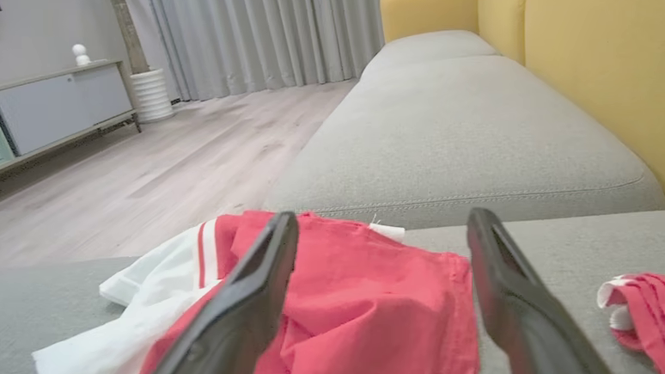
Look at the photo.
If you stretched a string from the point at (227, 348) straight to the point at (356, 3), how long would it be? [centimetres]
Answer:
367.3 cm
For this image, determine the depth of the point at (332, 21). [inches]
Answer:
138.3 in
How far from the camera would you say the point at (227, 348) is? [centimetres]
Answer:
7.6 cm
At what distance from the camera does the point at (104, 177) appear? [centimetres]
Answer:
219.2 cm
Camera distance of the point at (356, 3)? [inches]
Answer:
134.6 in
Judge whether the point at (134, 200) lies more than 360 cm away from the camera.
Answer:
No
